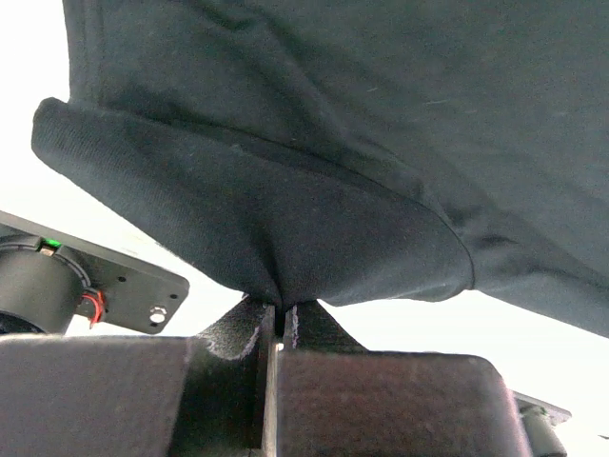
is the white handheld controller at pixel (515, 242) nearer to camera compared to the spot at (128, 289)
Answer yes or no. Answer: no white handheld controller visible
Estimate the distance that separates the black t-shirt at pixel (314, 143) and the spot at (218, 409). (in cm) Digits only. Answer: 16.5
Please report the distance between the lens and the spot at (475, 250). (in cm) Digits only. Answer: 24.1
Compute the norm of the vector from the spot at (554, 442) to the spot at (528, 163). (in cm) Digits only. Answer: 44.9
